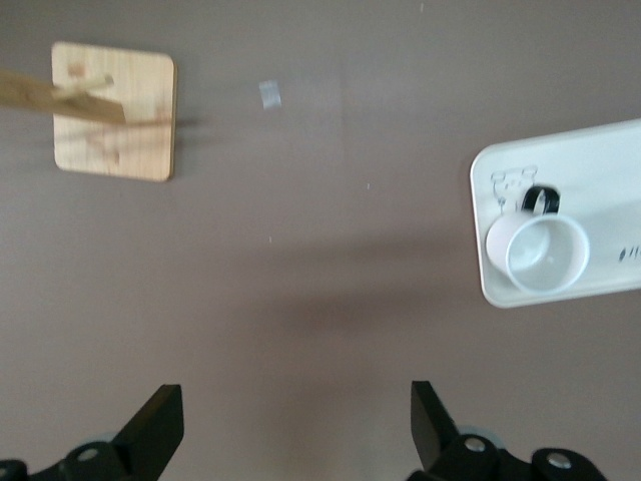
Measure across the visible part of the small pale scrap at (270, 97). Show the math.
True size ≈ 3.3 cm
Endpoints: (267, 81), (272, 107)
Size in the image = √((272 - 267)² + (107 - 81)²) = 26 px
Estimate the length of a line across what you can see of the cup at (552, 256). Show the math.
True size ≈ 11.5 cm
Endpoints: (511, 214), (576, 281)
Size in the image = √((576 - 511)² + (281 - 214)²) = 93 px
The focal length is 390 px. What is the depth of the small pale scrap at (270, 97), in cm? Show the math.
Depth = focal length × true size / size in the image = 390 × 3.3 / 26 = 49.5 cm
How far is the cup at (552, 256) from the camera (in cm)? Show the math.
Depth = focal length × true size / size in the image = 390 × 11.5 / 93 = 48.2 cm
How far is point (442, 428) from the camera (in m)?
0.115
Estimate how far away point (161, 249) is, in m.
0.549
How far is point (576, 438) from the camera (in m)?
0.572
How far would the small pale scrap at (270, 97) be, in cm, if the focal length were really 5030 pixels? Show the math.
Depth = focal length × true size / size in the image = 5030 × 3.3 / 26 = 638.4 cm
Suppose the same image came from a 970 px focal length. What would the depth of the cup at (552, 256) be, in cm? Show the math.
Depth = focal length × true size / size in the image = 970 × 11.5 / 93 = 119.9 cm
